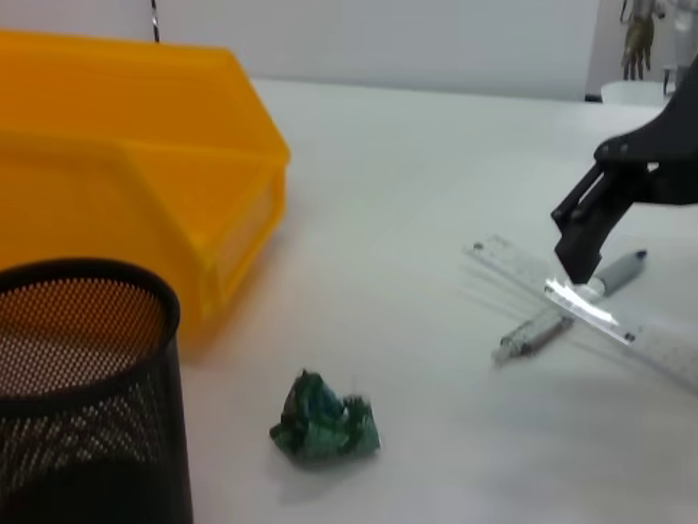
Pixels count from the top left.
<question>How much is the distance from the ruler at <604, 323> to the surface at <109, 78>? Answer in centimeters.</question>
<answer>31.6</answer>
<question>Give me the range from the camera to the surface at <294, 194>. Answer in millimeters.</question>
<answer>615</answer>
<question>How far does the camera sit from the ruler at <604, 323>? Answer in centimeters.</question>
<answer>47.8</answer>
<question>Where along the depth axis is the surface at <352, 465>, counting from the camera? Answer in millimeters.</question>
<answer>385</answer>
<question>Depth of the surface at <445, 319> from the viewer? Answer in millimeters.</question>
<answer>482</answer>
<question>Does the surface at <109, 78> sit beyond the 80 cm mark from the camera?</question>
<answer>no</answer>
